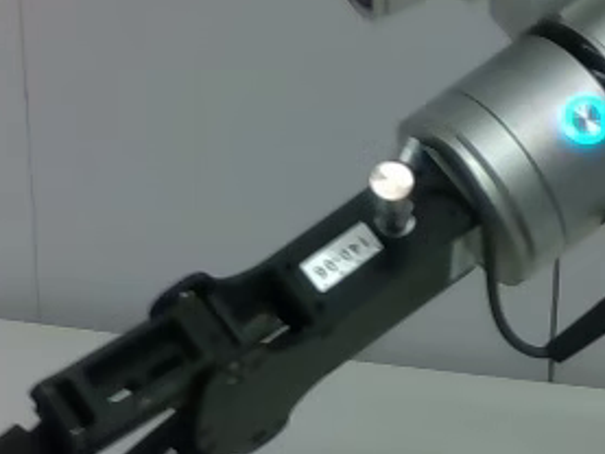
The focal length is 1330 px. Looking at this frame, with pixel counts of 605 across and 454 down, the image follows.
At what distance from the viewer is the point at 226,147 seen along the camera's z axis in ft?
2.945

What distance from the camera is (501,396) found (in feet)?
2.662

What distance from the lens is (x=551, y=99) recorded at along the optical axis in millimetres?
404

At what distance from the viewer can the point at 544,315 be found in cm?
85.0

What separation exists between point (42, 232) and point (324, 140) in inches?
8.92

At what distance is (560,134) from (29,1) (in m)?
0.598

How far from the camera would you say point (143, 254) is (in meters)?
0.936

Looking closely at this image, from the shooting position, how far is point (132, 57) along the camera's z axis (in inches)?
35.66

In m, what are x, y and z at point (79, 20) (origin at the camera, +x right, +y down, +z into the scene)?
(-0.151, -0.140, 0.913)

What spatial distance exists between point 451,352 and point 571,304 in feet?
0.280

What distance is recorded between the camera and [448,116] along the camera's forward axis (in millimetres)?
406

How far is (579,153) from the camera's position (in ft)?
1.314

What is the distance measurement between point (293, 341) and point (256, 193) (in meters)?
0.514

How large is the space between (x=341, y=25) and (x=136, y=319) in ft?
0.854

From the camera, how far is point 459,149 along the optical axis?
1.306ft

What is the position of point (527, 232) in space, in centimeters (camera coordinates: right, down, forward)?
(6.7, 0.2, 39.9)

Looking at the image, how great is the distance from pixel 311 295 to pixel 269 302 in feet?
0.043

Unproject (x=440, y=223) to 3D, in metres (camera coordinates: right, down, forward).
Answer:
(0.041, -0.001, 0.399)
